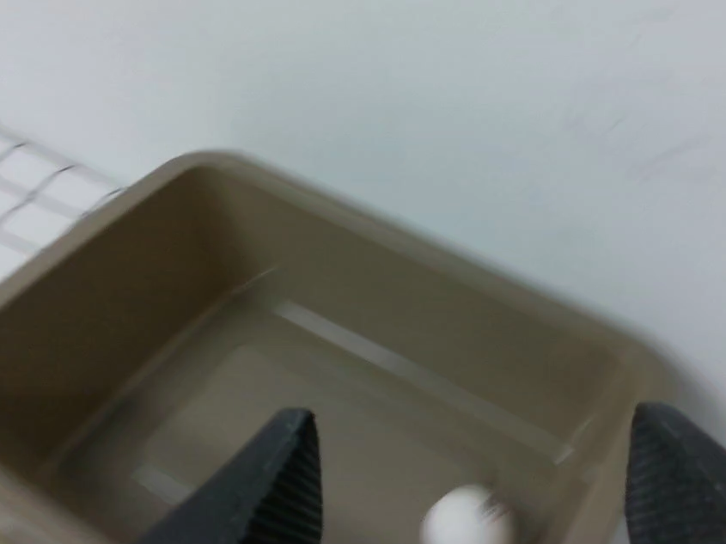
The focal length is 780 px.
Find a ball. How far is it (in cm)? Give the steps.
Pixel: (469, 519)
Edge pixels: (423, 520), (513, 520)
Apparent size = 513 − 423 = 90 px
Actual size ≈ 4.6 cm
Depth = focal length × actual size / apparent size = 780 × 4.6 / 90 = 39.9 cm
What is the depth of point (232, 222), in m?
0.472
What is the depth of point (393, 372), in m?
0.452
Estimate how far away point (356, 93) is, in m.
0.389
